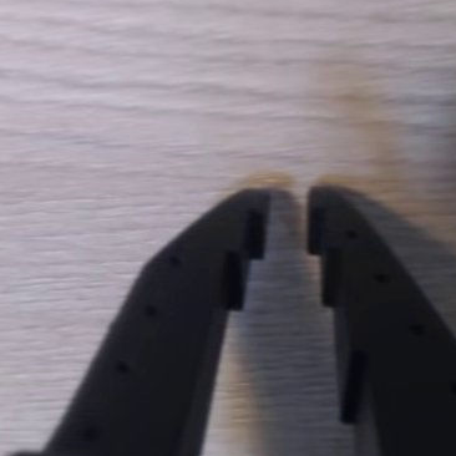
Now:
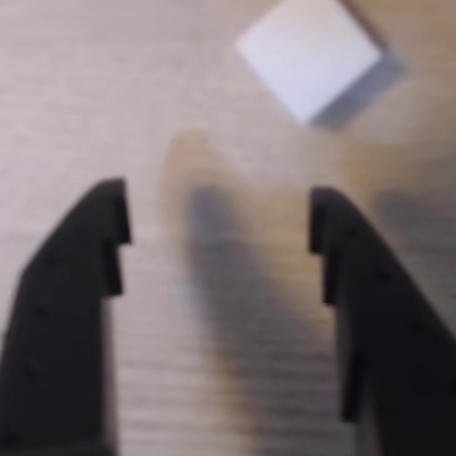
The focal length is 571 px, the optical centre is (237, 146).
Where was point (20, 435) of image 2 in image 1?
on the gripper
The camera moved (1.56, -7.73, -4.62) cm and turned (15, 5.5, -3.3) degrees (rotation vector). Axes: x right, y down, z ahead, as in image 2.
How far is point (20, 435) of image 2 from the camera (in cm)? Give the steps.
In image 1: it moves with the camera, so can't triangulate
Estimated depth ≈ 6.1 cm
